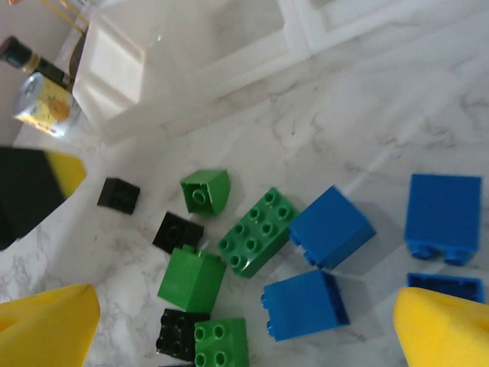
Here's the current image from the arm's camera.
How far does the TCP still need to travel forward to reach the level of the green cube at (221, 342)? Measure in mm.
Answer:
68 mm
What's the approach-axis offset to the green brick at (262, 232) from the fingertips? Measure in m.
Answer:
0.107 m
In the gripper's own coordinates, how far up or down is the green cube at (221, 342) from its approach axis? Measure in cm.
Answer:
10.6 cm down
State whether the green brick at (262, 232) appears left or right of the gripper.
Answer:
right
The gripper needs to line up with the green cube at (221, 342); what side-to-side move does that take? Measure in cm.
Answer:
1.6 cm to the left
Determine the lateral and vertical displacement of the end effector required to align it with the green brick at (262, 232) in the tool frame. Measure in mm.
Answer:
11 mm to the right; 45 mm down
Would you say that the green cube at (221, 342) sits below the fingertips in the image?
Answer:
yes
